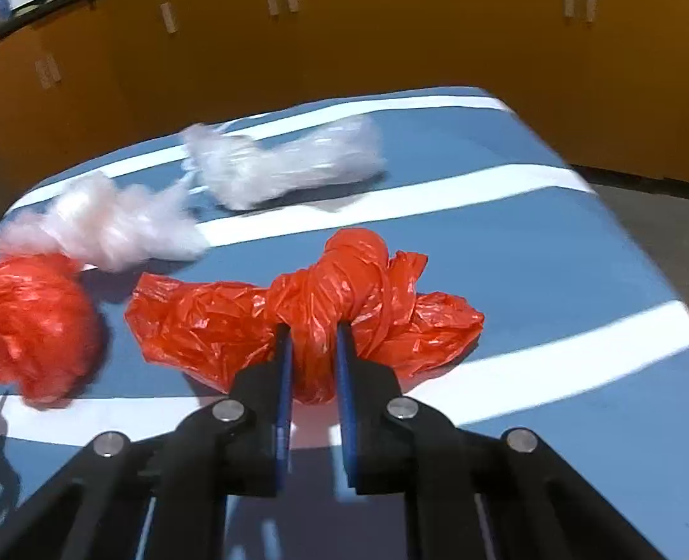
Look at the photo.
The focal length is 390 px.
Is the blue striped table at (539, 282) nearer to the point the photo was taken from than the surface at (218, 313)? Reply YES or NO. NO.
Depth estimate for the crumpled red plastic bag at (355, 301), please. 0.127 m.
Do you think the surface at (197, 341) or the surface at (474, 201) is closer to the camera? The surface at (197, 341).
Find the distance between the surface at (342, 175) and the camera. 0.242 m.
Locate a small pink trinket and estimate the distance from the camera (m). No small pink trinket visible.
